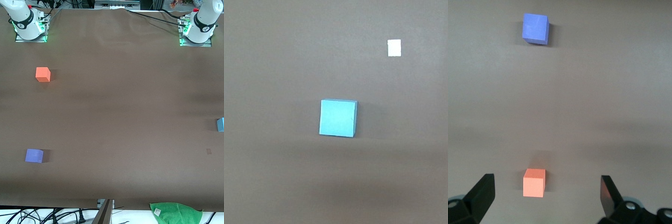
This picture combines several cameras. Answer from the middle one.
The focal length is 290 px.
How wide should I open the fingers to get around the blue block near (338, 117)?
The true width of the blue block near (338, 117) is 0.064 m.
